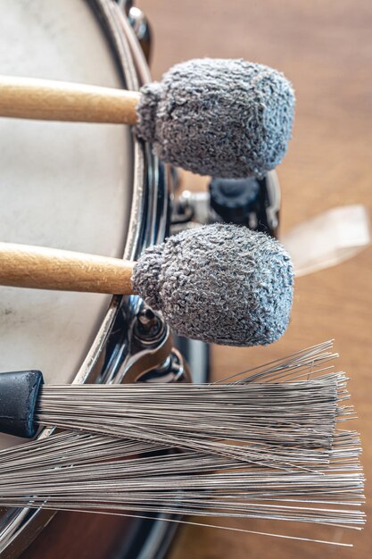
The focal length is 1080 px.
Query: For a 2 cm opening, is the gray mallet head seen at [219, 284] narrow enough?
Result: No
